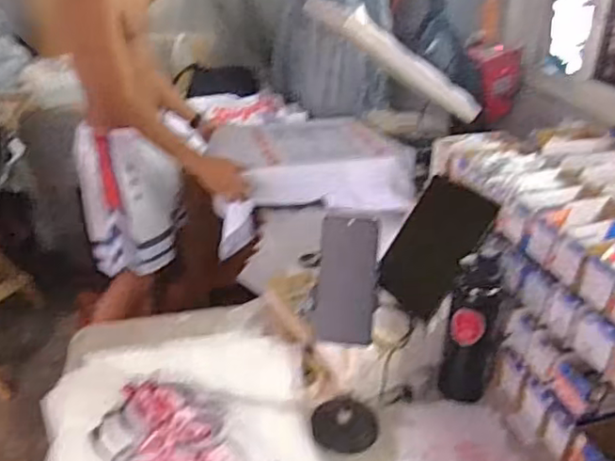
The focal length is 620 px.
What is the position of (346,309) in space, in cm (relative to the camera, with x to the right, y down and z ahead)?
(5.4, 11.0, 85.7)

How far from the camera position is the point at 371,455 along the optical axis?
3.280ft

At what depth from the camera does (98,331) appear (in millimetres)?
1284

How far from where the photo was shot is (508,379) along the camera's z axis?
108.6 centimetres

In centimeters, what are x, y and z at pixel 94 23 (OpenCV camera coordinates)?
(-60.2, -58.6, 174.9)

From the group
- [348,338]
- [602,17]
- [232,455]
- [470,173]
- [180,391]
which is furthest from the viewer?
[602,17]

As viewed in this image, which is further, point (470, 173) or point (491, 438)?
point (470, 173)

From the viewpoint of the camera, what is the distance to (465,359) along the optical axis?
3.487 feet

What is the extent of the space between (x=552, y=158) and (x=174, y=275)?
1797 millimetres

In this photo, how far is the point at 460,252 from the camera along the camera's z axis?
1106mm

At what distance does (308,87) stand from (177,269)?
97.3 cm

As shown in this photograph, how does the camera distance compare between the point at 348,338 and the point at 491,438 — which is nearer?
the point at 348,338

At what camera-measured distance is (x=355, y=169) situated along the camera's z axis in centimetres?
179.1

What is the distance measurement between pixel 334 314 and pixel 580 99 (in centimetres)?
128.5

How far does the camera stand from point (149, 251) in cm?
198.6

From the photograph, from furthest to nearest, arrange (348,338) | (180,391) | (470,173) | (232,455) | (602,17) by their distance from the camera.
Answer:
1. (602,17)
2. (470,173)
3. (180,391)
4. (232,455)
5. (348,338)

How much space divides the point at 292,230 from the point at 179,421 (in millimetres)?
754

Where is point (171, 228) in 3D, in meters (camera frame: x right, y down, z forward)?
(-0.453, -0.008, 2.060)

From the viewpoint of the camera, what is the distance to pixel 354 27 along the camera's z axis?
5.695 ft

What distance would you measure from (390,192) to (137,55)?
2.658ft

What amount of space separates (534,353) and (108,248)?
53.44 inches

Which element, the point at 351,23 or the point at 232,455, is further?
the point at 351,23

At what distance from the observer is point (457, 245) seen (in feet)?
3.670
